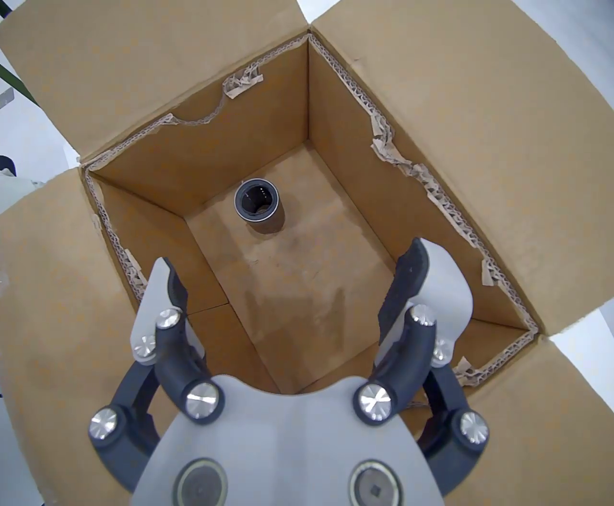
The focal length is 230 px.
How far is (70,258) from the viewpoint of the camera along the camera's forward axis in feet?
0.530

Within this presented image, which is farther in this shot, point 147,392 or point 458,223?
point 458,223

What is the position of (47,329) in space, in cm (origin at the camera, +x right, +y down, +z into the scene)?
(-17.9, 6.3, 15.1)

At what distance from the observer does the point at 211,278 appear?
0.972 ft

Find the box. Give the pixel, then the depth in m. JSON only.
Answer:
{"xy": [431, 120], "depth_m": 0.157}

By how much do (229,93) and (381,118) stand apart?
13.0cm

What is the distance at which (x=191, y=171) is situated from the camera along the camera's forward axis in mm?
255

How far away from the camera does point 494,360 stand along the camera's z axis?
0.142 metres

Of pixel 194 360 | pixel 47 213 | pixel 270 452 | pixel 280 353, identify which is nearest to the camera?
pixel 270 452

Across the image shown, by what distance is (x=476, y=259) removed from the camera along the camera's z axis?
0.523ft

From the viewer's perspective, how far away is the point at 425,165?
0.533ft

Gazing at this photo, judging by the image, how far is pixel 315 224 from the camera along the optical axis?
31.4cm

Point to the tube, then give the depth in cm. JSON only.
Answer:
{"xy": [256, 201], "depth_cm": 28.6}

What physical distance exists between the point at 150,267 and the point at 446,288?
0.678ft

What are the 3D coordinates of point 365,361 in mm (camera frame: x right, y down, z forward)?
(79, 140, 264)

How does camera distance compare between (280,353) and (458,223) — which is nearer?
(458,223)

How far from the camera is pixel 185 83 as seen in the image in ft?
0.595

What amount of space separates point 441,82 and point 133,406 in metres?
0.244

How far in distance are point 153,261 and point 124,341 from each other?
69 mm
